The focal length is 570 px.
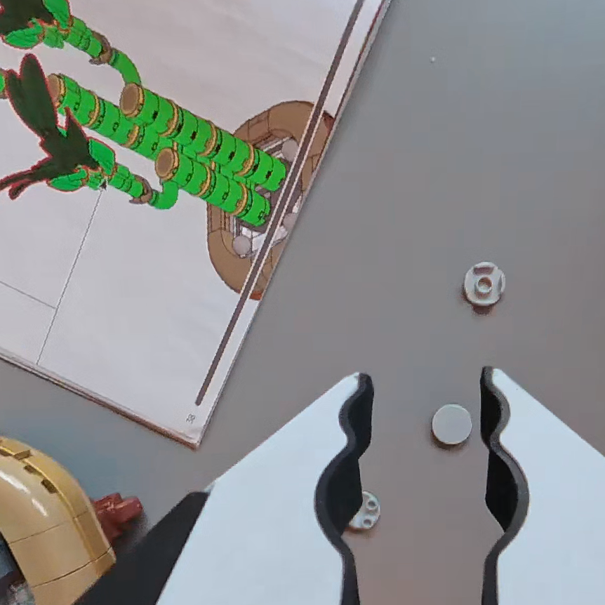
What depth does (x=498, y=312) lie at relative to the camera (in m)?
0.212

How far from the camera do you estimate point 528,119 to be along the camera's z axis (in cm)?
21.3

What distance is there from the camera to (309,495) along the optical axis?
0.298 feet

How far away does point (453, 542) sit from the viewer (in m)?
0.211

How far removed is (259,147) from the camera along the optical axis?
0.233m

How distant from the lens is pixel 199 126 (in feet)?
0.781

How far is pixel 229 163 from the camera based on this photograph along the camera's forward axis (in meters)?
0.236
